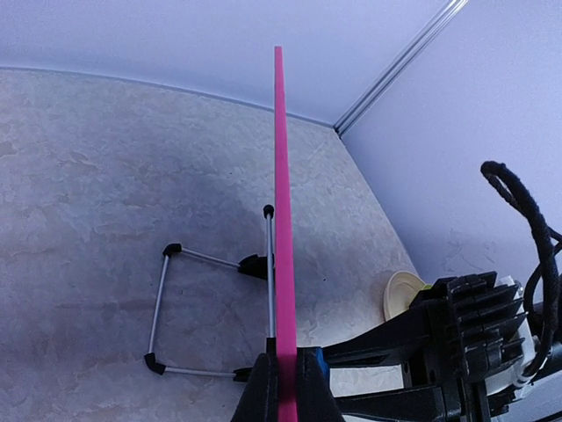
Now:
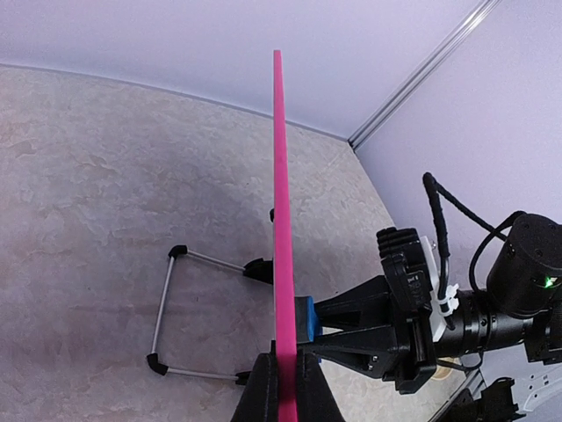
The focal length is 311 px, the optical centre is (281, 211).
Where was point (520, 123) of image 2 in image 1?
[507, 105]
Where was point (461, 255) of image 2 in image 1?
[452, 239]
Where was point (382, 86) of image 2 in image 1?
[366, 71]
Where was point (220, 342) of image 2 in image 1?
[206, 334]
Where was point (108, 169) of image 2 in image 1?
[89, 165]
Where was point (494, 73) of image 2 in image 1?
[480, 55]
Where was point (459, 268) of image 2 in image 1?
[449, 252]
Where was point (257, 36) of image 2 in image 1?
[237, 25]
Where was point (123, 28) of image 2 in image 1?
[101, 23]
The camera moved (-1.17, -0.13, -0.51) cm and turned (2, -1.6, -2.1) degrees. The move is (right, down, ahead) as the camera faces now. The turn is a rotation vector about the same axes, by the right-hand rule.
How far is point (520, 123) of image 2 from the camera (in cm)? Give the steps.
Match in image 1: (507, 105)
Lens distortion: too large to triangulate
Estimated depth ≈ 55.7 cm
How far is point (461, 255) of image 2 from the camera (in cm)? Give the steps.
Match in image 1: (452, 239)
Lens distortion: too large to triangulate
Estimated depth ≈ 67.3 cm
